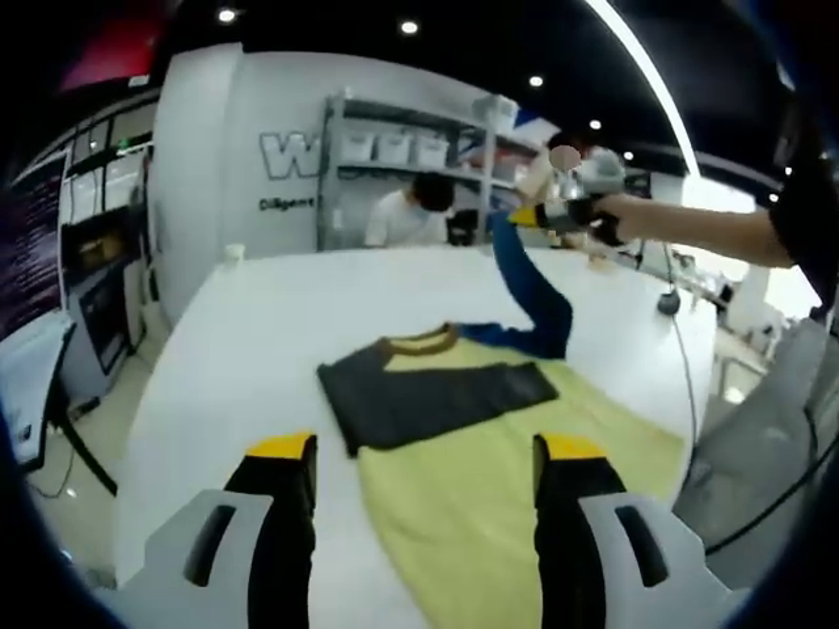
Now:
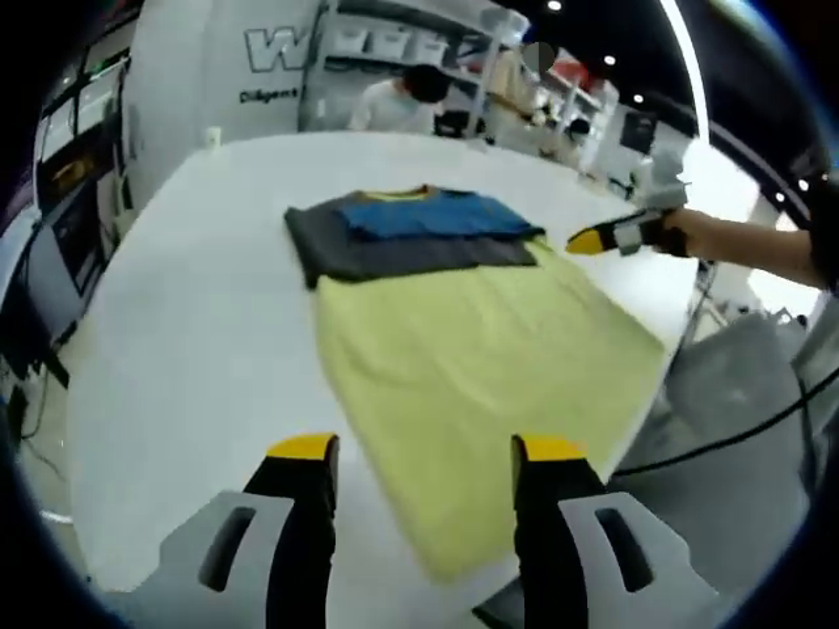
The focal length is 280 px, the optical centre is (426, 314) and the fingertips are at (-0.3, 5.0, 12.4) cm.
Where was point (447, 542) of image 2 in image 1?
out of view
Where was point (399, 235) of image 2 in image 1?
[426, 392]
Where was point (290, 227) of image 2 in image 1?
[324, 386]
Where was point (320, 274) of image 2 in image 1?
[360, 444]
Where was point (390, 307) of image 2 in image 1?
[425, 471]
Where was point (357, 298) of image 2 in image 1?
[395, 466]
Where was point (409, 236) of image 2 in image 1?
[437, 393]
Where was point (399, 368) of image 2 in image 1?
[439, 533]
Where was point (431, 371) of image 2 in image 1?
[465, 528]
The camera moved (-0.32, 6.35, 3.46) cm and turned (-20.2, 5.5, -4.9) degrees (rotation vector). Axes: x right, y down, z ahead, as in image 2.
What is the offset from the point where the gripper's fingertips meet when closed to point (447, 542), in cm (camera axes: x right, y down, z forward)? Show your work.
In image 1: out of view, so can't triangulate
Depth by eye: about 11.4 cm
Right of the camera: about 1.2 cm
Down from the camera: about 12.4 cm
Offset = (right, down, depth) - fingertips = (1.2, 12.4, 11.4) - (-0.3, 5.0, 12.4) = (1.5, 7.4, -1.0) cm
Between the fingers? no
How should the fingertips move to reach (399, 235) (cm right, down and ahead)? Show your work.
In image 1: (426, 392)
Lens distortion: too large to triangulate
Depth by eye: about 31.4 cm
Right of the camera: about -3.1 cm
Down from the camera: about -9.2 cm
Offset = (right, down, depth) - fingertips = (-3.1, -9.2, 31.4) - (-0.3, 5.0, 12.4) = (-2.8, -14.2, 19.0) cm
Between the fingers? no
